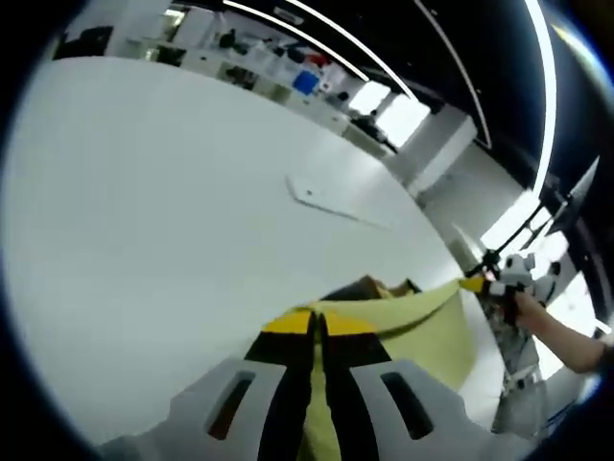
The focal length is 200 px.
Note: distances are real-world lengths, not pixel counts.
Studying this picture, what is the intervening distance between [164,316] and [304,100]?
220.8 cm

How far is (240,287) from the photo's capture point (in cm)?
14.5

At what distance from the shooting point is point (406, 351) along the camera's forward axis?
16.5 cm

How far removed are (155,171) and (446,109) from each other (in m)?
5.06

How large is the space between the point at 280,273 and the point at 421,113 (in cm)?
600.8

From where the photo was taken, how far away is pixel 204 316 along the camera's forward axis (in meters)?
0.11

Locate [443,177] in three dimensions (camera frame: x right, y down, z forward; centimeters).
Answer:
(317.6, -117.1, 420.9)

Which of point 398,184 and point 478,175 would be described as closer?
point 398,184

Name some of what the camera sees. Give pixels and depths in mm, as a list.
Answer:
- yellow garment [422,322]: 210 mm
- white tabletop [163,239]: 126 mm

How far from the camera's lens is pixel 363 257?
0.909 ft

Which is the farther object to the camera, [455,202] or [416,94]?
[416,94]

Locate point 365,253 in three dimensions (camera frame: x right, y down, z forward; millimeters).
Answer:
(73, 42, 291)

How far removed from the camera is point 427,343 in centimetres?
18.8

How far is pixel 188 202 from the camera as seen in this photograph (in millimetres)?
165

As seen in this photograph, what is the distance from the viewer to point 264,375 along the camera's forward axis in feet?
0.17

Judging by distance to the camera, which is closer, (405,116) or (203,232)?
(203,232)

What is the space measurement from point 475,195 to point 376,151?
2.99 m

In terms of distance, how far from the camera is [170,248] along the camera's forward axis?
0.413 ft
